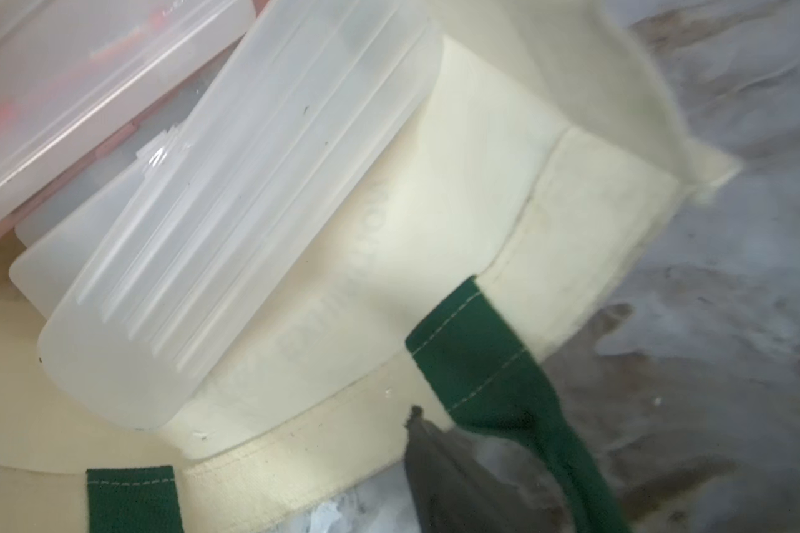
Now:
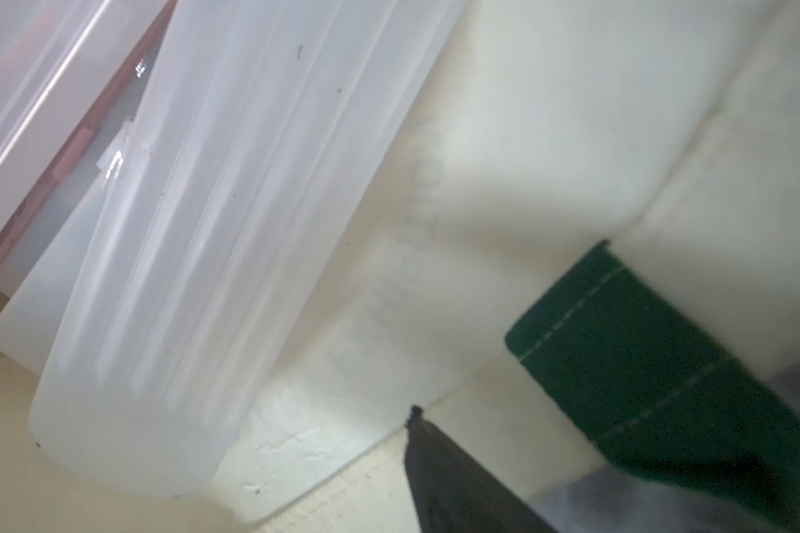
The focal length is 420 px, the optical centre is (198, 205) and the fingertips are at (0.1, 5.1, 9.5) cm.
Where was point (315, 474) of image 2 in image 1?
[252, 430]
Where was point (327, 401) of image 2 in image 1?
[270, 377]
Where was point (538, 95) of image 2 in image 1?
[452, 178]
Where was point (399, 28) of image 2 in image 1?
[374, 114]
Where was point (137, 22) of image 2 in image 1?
[196, 59]
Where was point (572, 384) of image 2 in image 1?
[441, 370]
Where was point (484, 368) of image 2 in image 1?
[388, 360]
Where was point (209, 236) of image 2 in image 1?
[215, 226]
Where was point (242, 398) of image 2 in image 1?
[209, 357]
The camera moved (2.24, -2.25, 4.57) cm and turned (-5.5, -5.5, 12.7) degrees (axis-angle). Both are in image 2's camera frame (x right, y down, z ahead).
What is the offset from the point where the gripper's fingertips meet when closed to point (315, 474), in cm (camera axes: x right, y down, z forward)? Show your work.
Same point in image 1: (252, 430)
Lens distortion: small
Corrected for the turn = (252, 430) rotated by (5.5, 5.5, -12.7) degrees = (333, 364)
Disparity in y = 364 - 474 = -110 px
Pixels from centre = 364 - 205 = 159 px
Depth = (focal length * move down - pixels from centre * move ahead) / disparity = (420 * (-2.25) - 159 * 4.57) / (-110) = (-945 - 726.63) / (-110) = -1671.63 / (-110) = 15.2 cm
Right of the camera: about 4.2 cm
Down from the camera: about 9.1 cm
From the fingertips = (right, down, depth) - fingertips = (4.2, 9.1, 15.2) - (0.1, 5.1, 9.5) = (4.1, 4.0, 5.7) cm
Between the fingers? no
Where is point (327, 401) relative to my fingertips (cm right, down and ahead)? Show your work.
Same point in image 1: (270, 377)
Lens distortion: small
Corrected for the turn = (270, 377) rotated by (5.5, 5.5, -12.7) degrees = (341, 311)
Disparity in y = 311 - 401 = -90 px
Pixels from centre = 311 - 205 = 106 px
Depth = (focal length * move down - pixels from centre * move ahead) / disparity = (420 * (-2.25) - 106 * 4.57) / (-90) = (-945 - 484.42) / (-90) = -1429.42 / (-90) = 15.9 cm
Right of the camera: about 4.9 cm
Down from the camera: about 6.9 cm
From the fingertips = (right, down, depth) - fingertips = (4.9, 6.9, 15.9) - (0.1, 5.1, 9.5) = (4.8, 1.8, 6.4) cm
Between the fingers? no
